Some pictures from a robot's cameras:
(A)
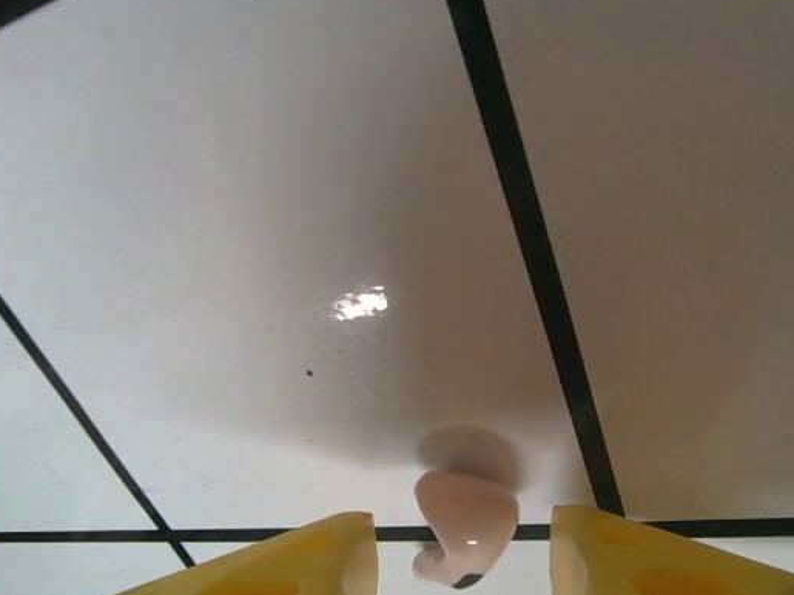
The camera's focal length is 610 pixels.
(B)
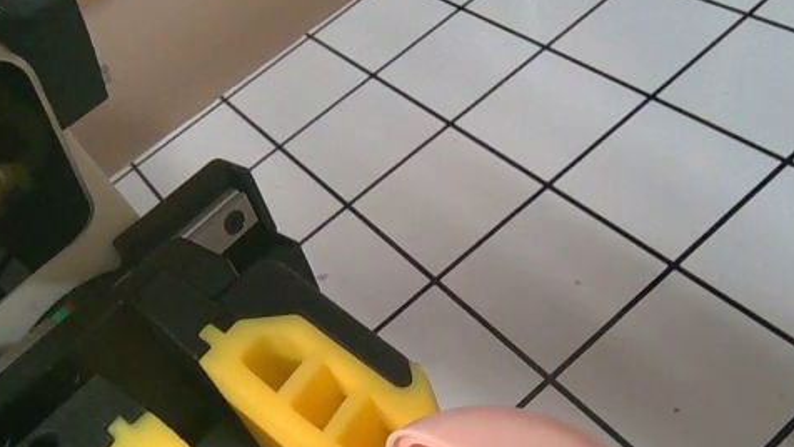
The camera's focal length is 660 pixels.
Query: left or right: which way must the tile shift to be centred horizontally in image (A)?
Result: Right.
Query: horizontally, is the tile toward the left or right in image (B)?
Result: Right.
